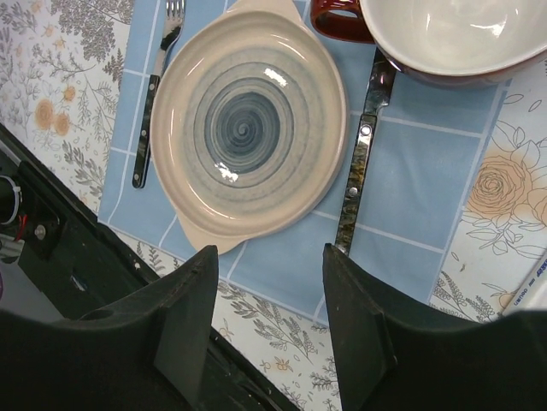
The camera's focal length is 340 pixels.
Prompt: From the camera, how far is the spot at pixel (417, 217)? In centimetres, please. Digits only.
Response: 24

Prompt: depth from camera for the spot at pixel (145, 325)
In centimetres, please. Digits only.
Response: 7

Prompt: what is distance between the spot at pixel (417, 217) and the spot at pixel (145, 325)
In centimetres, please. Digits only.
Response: 22

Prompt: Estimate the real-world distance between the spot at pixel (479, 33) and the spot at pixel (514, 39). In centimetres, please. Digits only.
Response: 2

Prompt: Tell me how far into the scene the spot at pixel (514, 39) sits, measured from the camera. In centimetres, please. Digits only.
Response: 20

